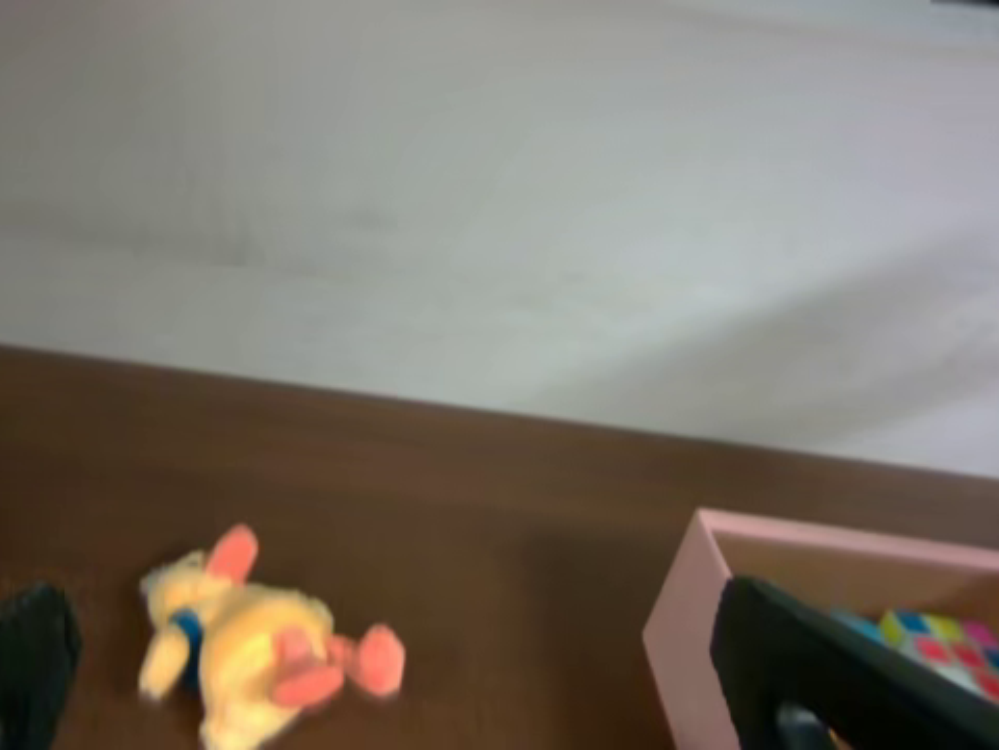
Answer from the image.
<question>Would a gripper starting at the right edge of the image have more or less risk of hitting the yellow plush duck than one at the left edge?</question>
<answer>less</answer>
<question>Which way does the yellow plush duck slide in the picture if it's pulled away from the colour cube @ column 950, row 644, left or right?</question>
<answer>left</answer>
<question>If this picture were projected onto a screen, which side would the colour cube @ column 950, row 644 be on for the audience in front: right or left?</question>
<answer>right</answer>
